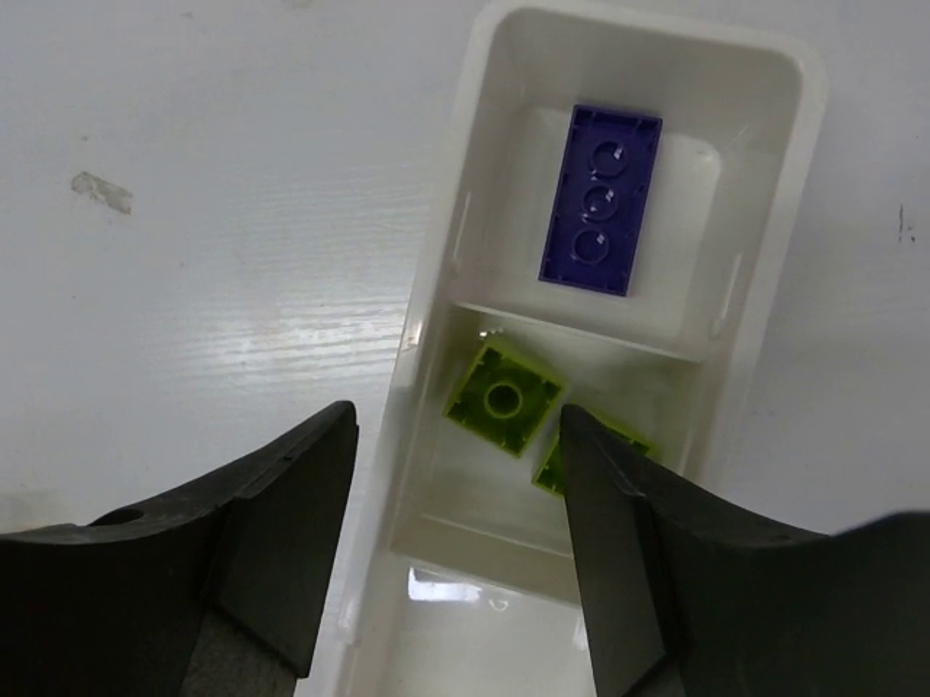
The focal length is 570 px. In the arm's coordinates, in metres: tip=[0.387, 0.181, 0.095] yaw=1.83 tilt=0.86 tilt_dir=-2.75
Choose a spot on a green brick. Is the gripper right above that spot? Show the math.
Green brick: pixel (504, 398)
Going straight down, the gripper lands at: (484, 397)
Error right in the image ≈ 0.006 m
Error up in the image ≈ -0.001 m
Image right, in the arm's axes = (cos(yaw), sin(yaw)) = (cos(1.83), sin(1.83)) = (-0.256, 0.967)
Image up, in the arm's axes = (-sin(yaw), cos(yaw)) = (-0.967, -0.256)
Move = error right × image right + error up × image up = 0.006 × (-0.256, 0.967) + (-0.001) × (-0.967, -0.256) = (-0.001, 0.006) m
New position = tip + move = (0.387, 0.181) + (-0.001, 0.006) = (0.386, 0.187) m
Distance to move = √((-0.001)² + 0.006²) = 0.006 m
Lined up (within 0.02 m)? 0.006 < 0.02, so yes
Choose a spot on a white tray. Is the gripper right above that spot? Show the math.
White tray: pixel (621, 344)
Going straight down, the gripper lands at: (484, 397)
Error right in the image ≈ 0.047 m
Error up in the image ≈ 0.018 m
Image right, in the arm's axes = (cos(yaw), sin(yaw)) = (cos(1.83), sin(1.83)) = (-0.256, 0.967)
Image up, in the arm's axes = (-sin(yaw), cos(yaw)) = (-0.967, -0.256)
Move = error right × image right + error up × image up = 0.047 × (-0.256, 0.967) + 0.018 × (-0.967, -0.256) = (-0.029, 0.041) m
New position = tip + move = (0.387, 0.181) + (-0.029, 0.041) = (0.358, 0.222) m
Distance to move = √((-0.029)² + 0.041²) = 0.050 m
Lined up (within 0.02 m)? 0.050 ≥ 0.02, so no
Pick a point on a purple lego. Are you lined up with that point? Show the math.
Purple lego: pixel (612, 145)
Going straight down, the gripper lands at: (484, 397)
Error right in the image ≈ 0.043 m
Error up in the image ≈ 0.089 m
Image right, in the arm's axes = (cos(yaw), sin(yaw)) = (cos(1.83), sin(1.83)) = (-0.256, 0.967)
Image up, in the arm's axes = (-sin(yaw), cos(yaw)) = (-0.967, -0.256)
Move = error right × image right + error up × image up = 0.043 × (-0.256, 0.967) + 0.089 × (-0.967, -0.256) = (-0.097, 0.019) m
New position = tip + move = (0.387, 0.181) + (-0.097, 0.019) = (0.290, 0.200) m
Distance to move = √((-0.097)² + 0.019²) = 0.099 m
Lined up (within 0.02 m)? 0.099 ≥ 0.02, so no
